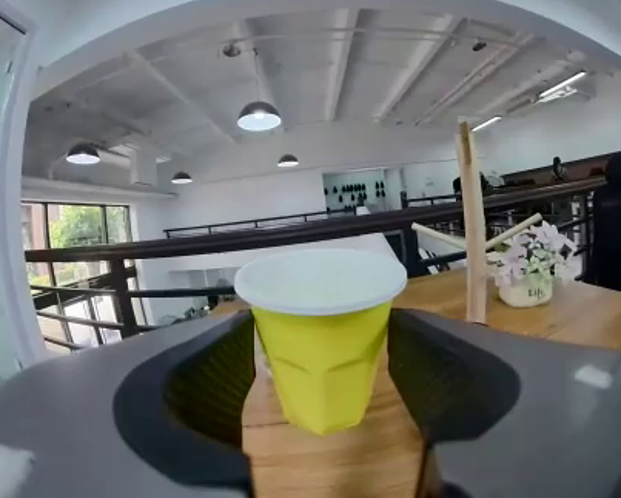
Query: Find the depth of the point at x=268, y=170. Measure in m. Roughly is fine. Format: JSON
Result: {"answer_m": 6.5}
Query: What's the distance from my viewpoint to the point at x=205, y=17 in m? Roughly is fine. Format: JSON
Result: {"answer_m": 0.8}
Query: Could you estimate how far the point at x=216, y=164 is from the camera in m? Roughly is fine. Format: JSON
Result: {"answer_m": 6.4}
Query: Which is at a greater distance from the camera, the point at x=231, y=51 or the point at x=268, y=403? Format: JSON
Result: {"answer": "point at x=231, y=51"}
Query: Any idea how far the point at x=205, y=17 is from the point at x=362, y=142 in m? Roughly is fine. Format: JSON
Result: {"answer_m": 6.3}
